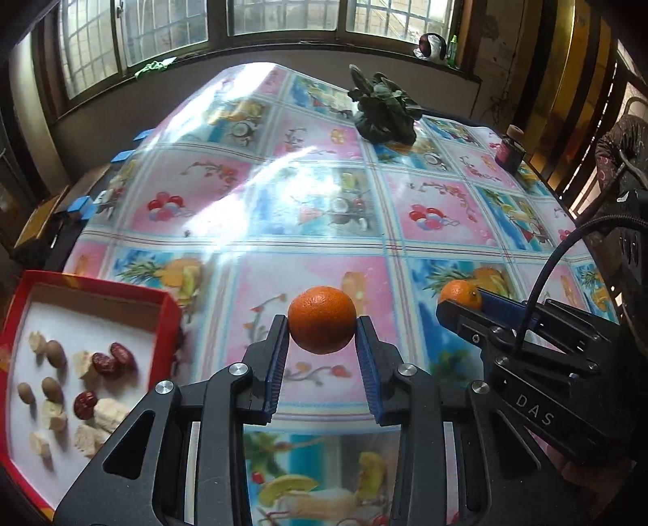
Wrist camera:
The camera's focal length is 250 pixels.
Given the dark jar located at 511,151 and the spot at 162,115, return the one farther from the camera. spot at 162,115
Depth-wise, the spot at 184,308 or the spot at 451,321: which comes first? spot at 451,321
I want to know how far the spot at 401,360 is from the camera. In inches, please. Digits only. 3
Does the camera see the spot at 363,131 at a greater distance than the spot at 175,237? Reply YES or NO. YES
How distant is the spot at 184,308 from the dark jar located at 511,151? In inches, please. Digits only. 22
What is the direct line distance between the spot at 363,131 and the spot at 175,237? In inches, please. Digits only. 12
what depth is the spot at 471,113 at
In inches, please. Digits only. 42
